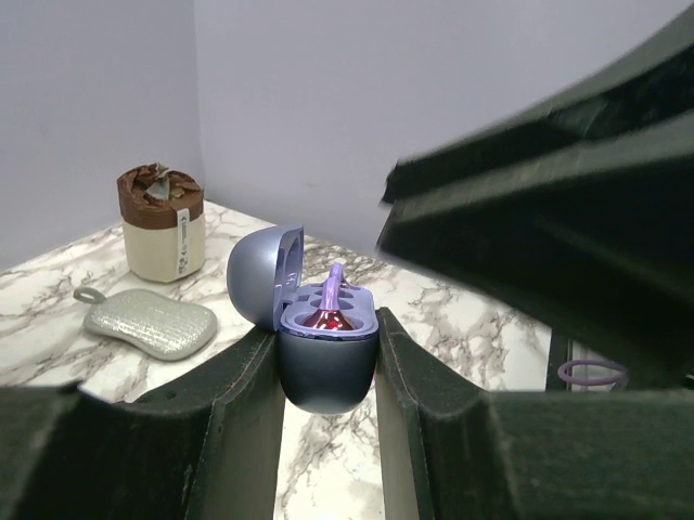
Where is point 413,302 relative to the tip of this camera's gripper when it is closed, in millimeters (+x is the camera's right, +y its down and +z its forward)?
(101, 37, 482)

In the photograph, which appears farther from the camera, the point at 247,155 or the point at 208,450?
the point at 247,155

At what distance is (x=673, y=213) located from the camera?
0.091 metres

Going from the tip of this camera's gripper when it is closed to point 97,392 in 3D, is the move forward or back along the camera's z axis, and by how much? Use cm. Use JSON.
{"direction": "forward", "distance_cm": 27.9}

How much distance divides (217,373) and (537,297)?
8.1 cm

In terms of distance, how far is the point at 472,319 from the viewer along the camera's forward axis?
61.3 centimetres

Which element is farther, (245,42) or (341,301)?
(245,42)

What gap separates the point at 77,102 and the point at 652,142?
2.371 feet

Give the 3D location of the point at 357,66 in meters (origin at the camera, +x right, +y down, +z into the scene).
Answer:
(0.011, -0.306, 0.652)

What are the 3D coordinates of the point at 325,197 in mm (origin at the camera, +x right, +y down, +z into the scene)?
(-44, -124, 781)

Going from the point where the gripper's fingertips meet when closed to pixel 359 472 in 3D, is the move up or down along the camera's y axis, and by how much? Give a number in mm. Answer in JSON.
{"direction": "down", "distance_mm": 173}

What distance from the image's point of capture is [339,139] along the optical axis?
0.718m

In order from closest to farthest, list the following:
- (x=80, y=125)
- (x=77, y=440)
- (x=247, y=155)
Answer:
(x=77, y=440), (x=80, y=125), (x=247, y=155)

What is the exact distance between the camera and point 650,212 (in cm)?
9.2

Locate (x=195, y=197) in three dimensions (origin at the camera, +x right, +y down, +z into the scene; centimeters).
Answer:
(-21.2, -9.3, 58.2)

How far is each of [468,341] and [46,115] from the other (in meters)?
0.653

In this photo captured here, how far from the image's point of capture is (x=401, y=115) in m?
0.655

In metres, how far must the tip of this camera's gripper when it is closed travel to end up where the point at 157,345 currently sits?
0.396

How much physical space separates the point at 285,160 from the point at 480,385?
51.7cm

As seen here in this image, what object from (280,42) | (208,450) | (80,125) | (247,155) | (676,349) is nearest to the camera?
(208,450)

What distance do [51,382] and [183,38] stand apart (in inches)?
23.58

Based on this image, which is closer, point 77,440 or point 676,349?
point 77,440

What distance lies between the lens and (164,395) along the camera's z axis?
0.075m

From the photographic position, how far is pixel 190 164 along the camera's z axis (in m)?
0.849

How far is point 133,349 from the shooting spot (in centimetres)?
48.5

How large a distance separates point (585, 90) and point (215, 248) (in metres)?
0.649

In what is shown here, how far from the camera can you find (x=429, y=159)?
12.4 cm
